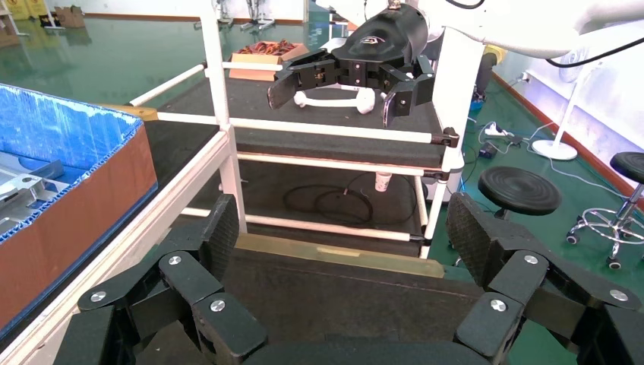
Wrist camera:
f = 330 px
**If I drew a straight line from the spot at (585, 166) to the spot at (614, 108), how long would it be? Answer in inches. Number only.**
16.4

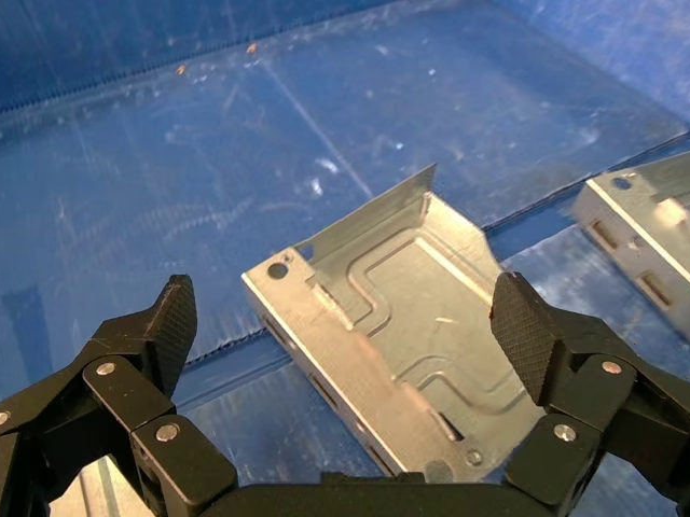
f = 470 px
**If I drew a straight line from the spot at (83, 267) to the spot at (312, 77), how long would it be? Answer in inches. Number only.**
7.3

